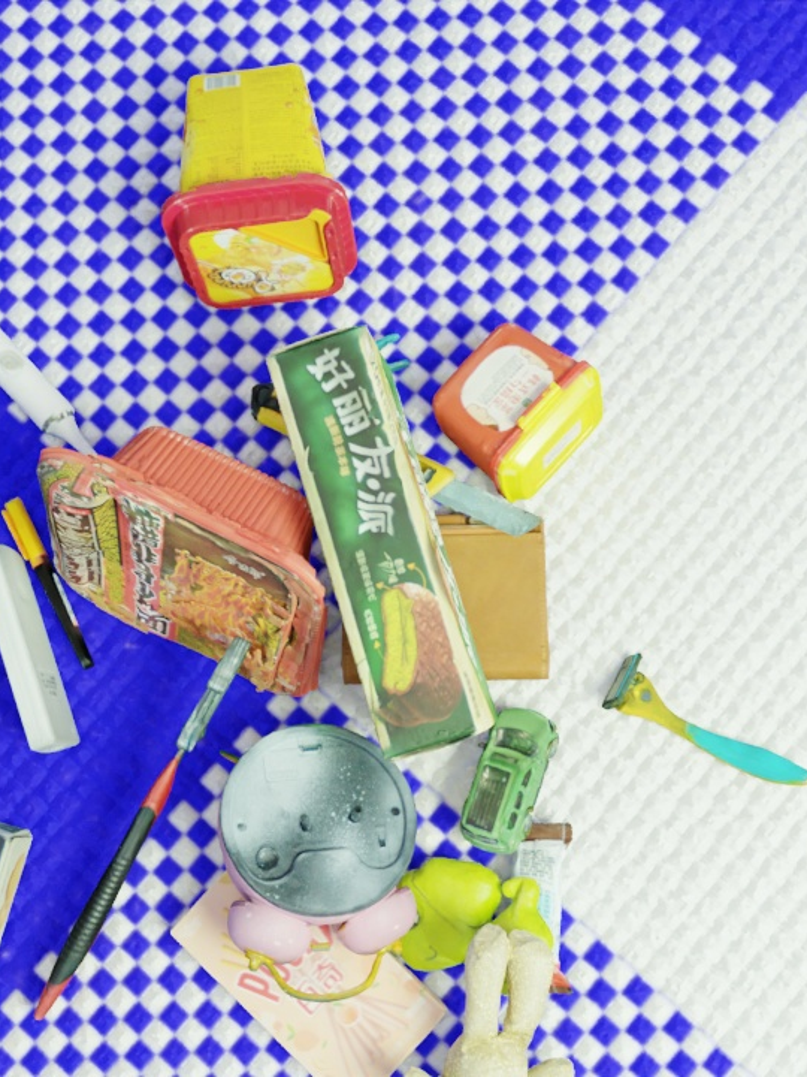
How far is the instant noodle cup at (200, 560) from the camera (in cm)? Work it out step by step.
Opposite edges: (37, 472), (326, 613)
Real size across the line of sight ≈ 19.5 cm
Apparent size = sqrt((326 - 37)^2 + (613 - 472)^2) = 322 px
Focal length ≈ 1370 px
Distance = focal length * real size / apparent size = 1370 * 19.5 / 322 = 83.0 cm
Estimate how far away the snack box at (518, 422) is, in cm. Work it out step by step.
Opposite edges: (585, 361), (482, 471)
Real size across the line of sight ≈ 9.5 cm
Apparent size = sqrt((585 - 482)^2 + (471 - 361)^2) = 151 px
Distance = focal length * real size / apparent size = 1370 * 9.5 / 151 = 86.2 cm
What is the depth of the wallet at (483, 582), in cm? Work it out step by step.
Opposite edges: (343, 632), (548, 632)
Real size across the line of sight ≈ 13.0 cm
Apparent size = 548 - 343 = 205 px
Distance = focal length * real size / apparent size = 1370 * 13.0 / 205 = 86.9 cm
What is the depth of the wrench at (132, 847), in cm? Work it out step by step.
Opposite edges: (241, 636), (37, 1019)
Real size across the line of sight ≈ 26.1 cm
Apparent size = sqrt((241 - 37)^2 + (1019 - 636)^2) = 434 px
Distance = focal length * real size / apparent size = 1370 * 26.1 / 434 = 82.4 cm
